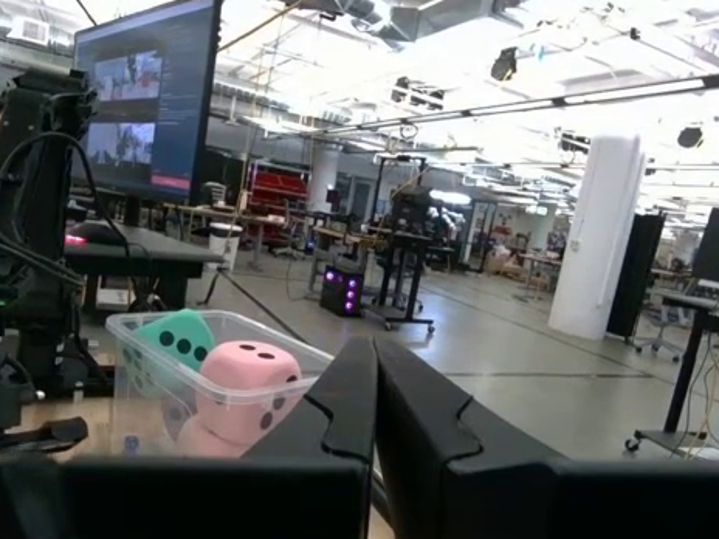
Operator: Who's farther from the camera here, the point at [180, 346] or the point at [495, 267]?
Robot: the point at [495, 267]
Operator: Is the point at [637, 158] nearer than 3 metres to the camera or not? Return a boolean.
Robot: false
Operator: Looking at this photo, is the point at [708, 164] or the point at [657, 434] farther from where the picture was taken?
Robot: the point at [708, 164]
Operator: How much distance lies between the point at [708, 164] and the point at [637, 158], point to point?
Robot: 0.75 metres
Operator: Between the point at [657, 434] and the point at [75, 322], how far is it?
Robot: 3.50 metres
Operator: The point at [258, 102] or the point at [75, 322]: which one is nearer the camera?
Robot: the point at [75, 322]
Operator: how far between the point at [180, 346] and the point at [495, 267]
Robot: 6.83 metres
